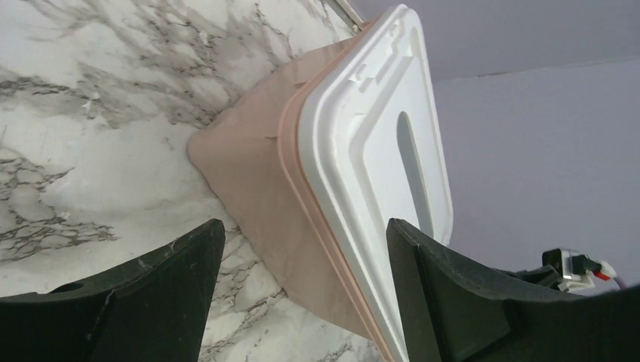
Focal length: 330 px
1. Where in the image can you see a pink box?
<248, 165>
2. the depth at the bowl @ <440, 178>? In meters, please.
Not in frame
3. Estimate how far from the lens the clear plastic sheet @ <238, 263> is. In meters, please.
No clear plastic sheet in this image
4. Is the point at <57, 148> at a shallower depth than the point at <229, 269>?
Yes
